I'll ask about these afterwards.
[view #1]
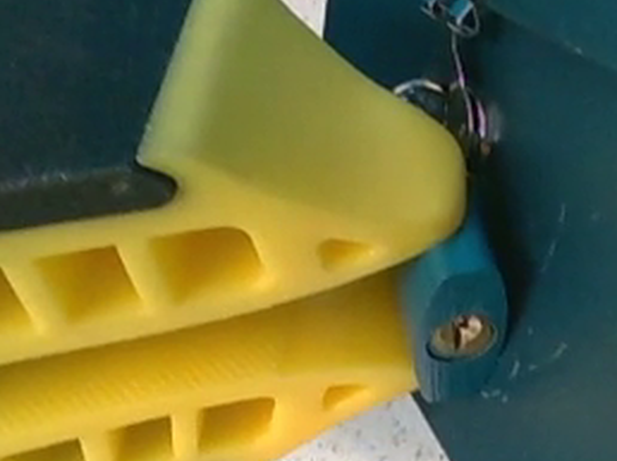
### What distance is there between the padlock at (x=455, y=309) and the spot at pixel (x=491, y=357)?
Just about 0.9 centimetres.

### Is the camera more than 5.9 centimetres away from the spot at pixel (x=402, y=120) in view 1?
Yes.

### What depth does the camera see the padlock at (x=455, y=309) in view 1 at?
Its depth is about 10.7 centimetres.

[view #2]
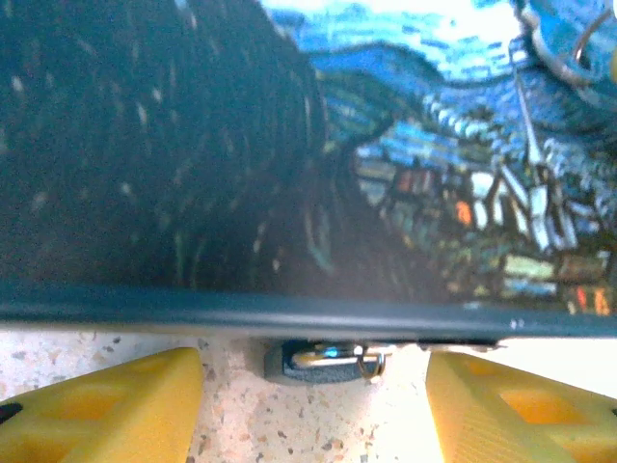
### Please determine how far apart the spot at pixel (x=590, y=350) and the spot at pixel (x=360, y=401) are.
Approximately 10.3 centimetres.

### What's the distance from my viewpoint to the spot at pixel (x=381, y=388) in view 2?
It's roughly 11.5 centimetres from the lens.

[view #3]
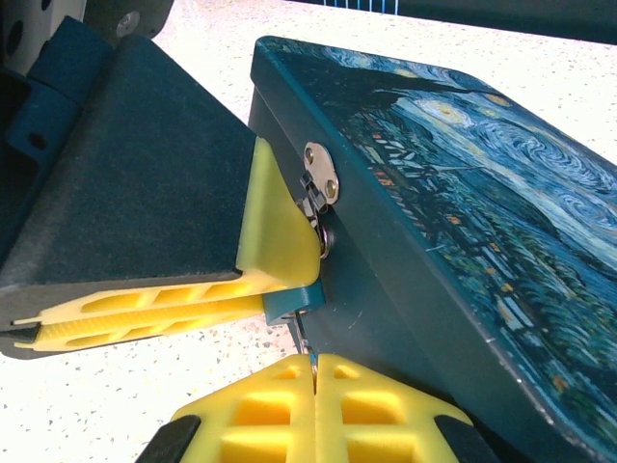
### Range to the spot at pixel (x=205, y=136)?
It's about 7.9 centimetres away.

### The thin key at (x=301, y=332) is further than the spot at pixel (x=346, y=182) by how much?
My estimate is 2.1 centimetres.

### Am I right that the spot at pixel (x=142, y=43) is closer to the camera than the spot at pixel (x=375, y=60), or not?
Yes.

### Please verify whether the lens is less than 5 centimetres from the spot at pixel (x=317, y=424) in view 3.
No.

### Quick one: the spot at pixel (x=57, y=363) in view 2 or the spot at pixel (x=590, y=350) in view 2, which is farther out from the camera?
The more distant is the spot at pixel (x=590, y=350) in view 2.

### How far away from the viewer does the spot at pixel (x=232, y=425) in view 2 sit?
Close to 9.9 centimetres.

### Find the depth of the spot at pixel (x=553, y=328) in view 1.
The camera is 10.0 centimetres from the spot at pixel (x=553, y=328) in view 1.

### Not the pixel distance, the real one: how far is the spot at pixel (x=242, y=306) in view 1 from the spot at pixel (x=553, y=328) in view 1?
About 3.5 centimetres.

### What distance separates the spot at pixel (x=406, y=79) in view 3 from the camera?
Close to 16.3 centimetres.

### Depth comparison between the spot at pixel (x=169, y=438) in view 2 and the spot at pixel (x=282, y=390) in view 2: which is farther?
The spot at pixel (x=282, y=390) in view 2 sits farther back.

